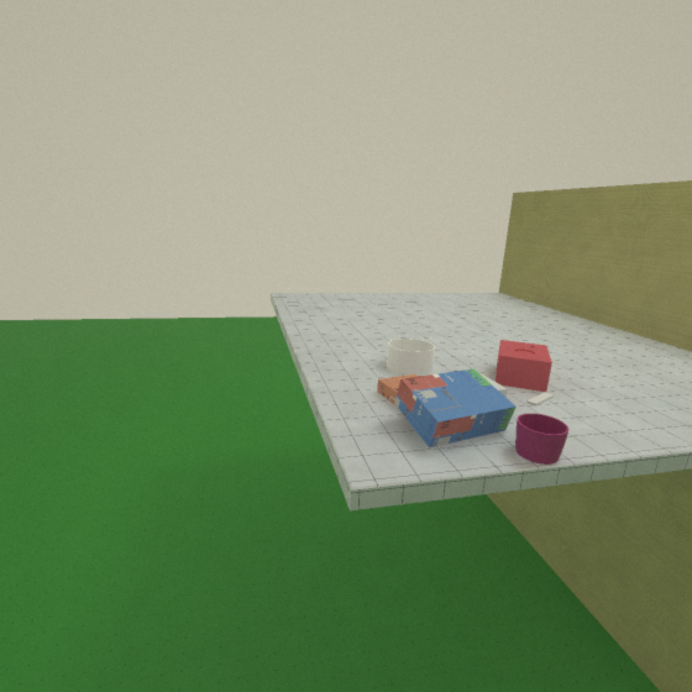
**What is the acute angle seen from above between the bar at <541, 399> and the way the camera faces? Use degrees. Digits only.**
49

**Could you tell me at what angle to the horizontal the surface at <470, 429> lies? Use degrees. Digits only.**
75

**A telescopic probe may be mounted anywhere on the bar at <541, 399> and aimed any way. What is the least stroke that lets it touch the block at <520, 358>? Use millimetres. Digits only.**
12

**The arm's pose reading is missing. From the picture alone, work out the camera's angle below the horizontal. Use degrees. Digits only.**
17

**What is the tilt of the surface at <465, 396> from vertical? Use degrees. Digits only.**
75

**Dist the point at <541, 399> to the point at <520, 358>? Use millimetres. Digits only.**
81

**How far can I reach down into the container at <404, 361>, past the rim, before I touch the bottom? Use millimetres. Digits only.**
41

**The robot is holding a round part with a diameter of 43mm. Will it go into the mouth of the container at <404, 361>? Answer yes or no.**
Yes.

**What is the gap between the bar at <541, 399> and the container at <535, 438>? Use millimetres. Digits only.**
135

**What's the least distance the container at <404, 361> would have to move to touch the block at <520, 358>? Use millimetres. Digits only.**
118

